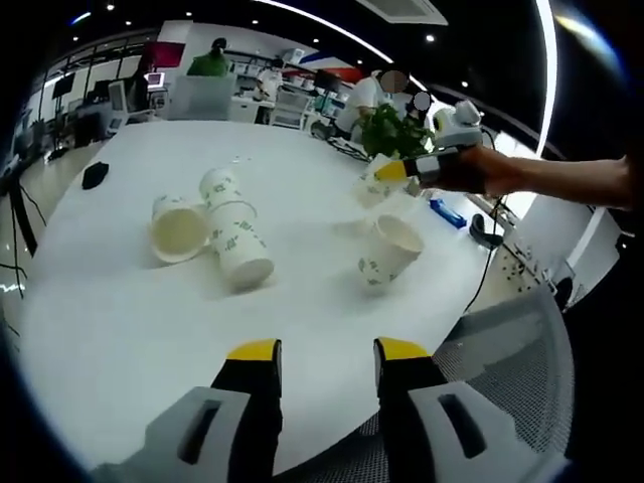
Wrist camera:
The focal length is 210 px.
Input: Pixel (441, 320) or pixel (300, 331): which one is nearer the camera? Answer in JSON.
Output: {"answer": "pixel (300, 331)"}
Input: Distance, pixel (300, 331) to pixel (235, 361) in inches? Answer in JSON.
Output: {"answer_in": 6}
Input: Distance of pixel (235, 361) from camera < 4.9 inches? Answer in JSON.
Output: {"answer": true}
